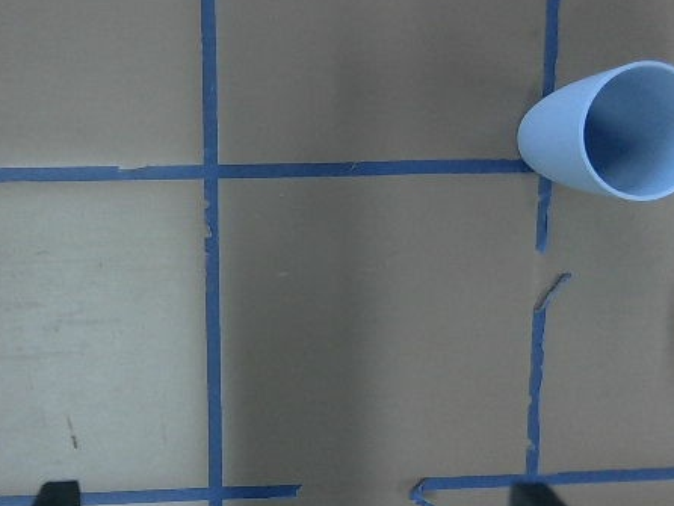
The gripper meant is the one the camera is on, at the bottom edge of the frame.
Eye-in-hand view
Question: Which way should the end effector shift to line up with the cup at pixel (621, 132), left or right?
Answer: right

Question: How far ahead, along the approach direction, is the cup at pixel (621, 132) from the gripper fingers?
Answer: 32.7 cm

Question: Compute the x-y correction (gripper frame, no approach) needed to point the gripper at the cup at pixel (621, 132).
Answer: right 24.5 cm, up 9.9 cm

